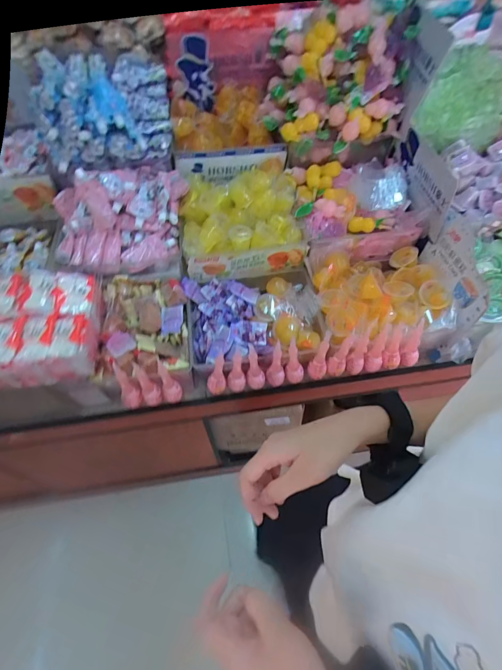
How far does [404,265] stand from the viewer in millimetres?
907

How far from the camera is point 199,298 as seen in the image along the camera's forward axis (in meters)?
0.881

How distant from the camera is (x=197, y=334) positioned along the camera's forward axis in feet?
2.738

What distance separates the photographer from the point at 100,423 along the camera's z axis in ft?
2.856

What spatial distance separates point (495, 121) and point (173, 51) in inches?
35.29

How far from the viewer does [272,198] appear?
87.6 cm

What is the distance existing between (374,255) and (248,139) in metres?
0.468

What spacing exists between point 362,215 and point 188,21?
1.986ft

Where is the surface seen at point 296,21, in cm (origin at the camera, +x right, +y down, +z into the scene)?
(11.0, -75.0, 84.1)

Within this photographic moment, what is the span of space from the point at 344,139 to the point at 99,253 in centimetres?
69.6

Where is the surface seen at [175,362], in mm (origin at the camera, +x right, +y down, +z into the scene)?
(-162, 58, 753)

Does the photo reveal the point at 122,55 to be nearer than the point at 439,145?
Yes

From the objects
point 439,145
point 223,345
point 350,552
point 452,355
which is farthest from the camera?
point 439,145

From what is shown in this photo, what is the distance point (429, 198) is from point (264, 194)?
41.1 cm

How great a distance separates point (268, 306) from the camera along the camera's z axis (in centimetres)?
88.4

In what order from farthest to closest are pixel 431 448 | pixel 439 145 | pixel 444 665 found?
pixel 439 145 → pixel 431 448 → pixel 444 665

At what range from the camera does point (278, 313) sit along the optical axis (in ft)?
2.838

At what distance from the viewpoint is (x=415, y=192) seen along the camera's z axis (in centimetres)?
89.8

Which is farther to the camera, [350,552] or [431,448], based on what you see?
[350,552]

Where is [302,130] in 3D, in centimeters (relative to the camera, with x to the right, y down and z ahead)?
(13.2, -52.1, 89.6)

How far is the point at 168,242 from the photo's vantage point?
33.21 inches

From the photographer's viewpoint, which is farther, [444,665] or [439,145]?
[439,145]

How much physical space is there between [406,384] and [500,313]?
0.277m
